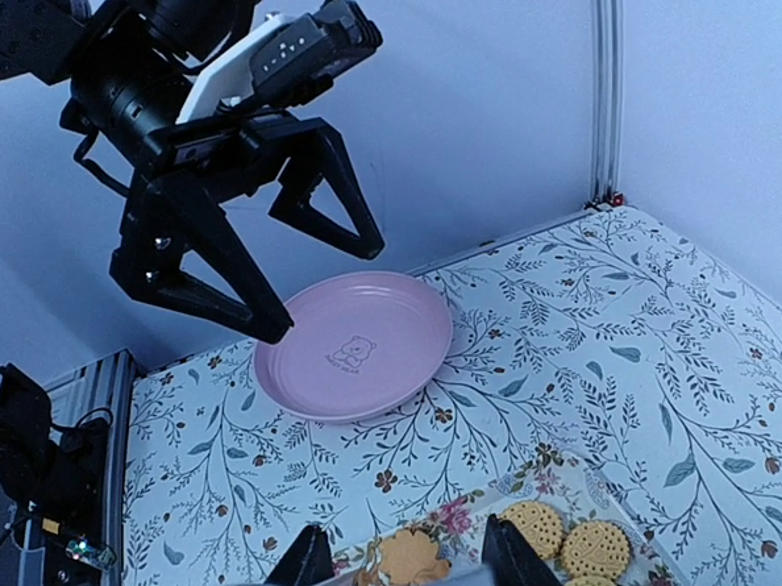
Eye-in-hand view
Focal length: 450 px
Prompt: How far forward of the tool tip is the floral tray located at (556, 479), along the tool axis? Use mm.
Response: about 161 mm

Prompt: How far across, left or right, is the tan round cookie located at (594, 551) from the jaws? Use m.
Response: right by 0.125 m

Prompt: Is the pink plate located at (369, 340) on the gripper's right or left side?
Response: left

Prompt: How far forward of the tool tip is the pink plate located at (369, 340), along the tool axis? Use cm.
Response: about 33.3 cm

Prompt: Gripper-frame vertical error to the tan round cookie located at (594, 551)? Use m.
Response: down by 0.160 m

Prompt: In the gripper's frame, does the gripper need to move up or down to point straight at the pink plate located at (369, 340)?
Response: down

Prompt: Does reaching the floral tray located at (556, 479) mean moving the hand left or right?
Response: right

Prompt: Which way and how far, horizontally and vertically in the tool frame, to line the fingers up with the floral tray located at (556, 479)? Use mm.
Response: right by 114 mm / down by 156 mm

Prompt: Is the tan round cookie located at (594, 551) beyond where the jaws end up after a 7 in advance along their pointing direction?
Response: no

